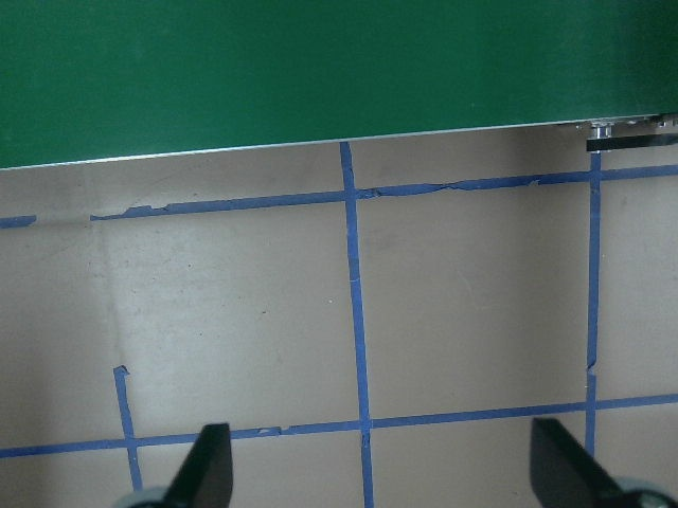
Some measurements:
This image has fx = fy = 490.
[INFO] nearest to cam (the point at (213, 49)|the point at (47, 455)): point at (213, 49)
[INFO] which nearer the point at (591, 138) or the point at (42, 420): point at (591, 138)
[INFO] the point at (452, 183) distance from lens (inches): 19.1
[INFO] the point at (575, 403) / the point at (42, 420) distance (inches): 22.6
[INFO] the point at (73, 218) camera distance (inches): 19.0
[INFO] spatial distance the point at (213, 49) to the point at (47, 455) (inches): 18.2
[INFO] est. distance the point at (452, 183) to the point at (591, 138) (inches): 5.0
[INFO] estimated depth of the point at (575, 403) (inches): 20.9
